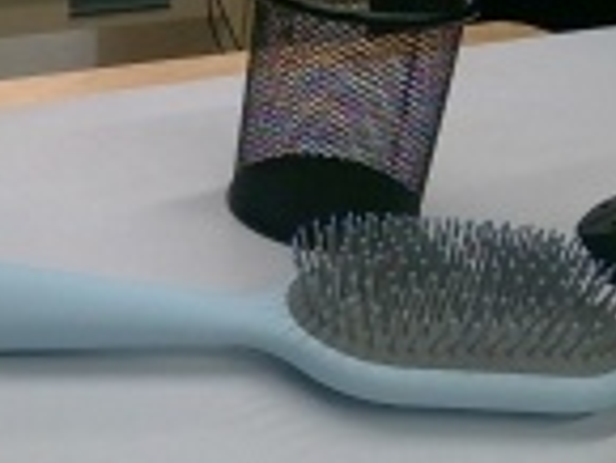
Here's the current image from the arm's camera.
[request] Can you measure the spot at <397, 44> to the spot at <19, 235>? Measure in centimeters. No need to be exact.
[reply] 16 cm
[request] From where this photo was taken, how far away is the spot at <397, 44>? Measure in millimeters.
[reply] 344 mm
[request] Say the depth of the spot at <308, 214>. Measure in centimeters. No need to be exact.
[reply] 38 cm
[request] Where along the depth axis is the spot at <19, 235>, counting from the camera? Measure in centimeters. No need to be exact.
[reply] 36 cm
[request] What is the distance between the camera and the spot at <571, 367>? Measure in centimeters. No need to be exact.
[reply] 30 cm
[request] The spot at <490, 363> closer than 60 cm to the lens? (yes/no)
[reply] Yes
